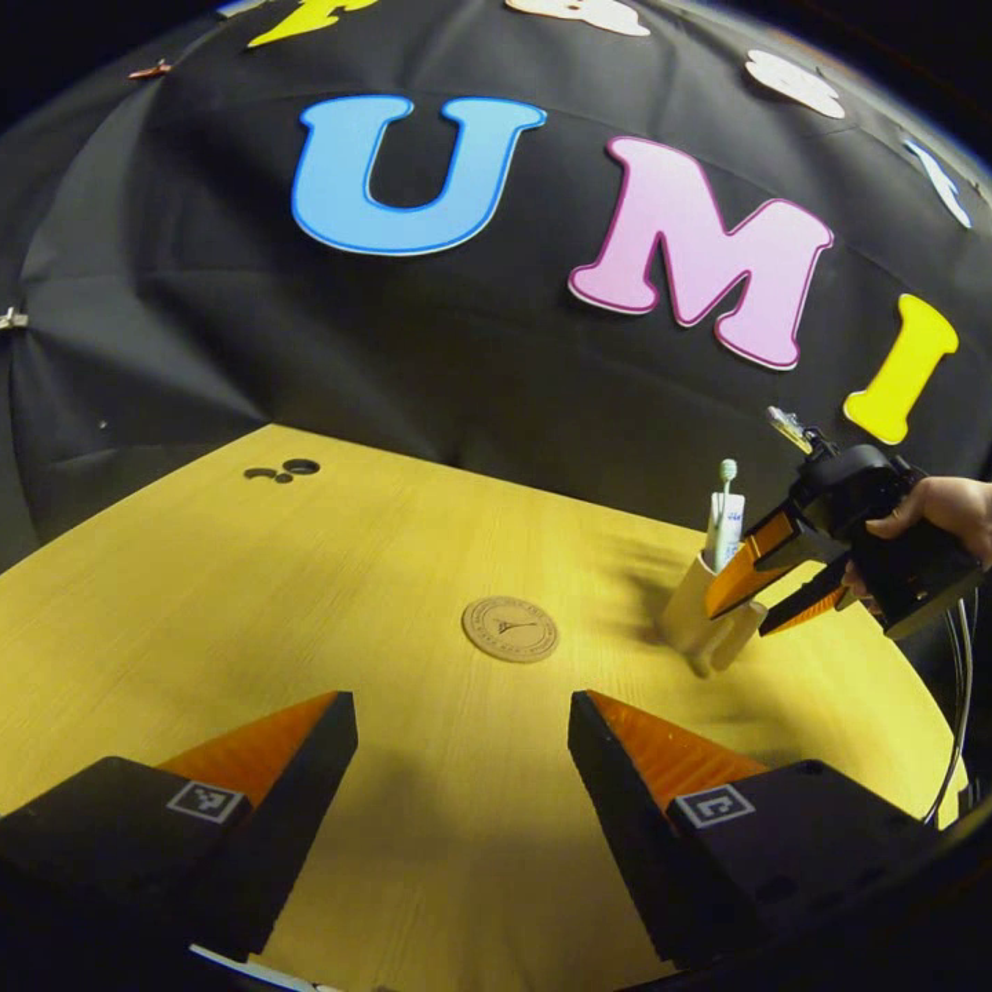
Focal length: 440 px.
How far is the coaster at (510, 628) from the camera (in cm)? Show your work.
Physical span ≈ 9.0 cm
Opposite edges: (460, 617), (557, 641)
Span in pixels = √((557 - 460)² + (641 - 617)²) = 100 px
Distance = focal length · physical span / span in pixels = 440 · 9.0 / 100 = 39.6 cm
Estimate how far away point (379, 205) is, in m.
0.443
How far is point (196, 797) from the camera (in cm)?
6.2
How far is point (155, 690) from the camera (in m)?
0.220
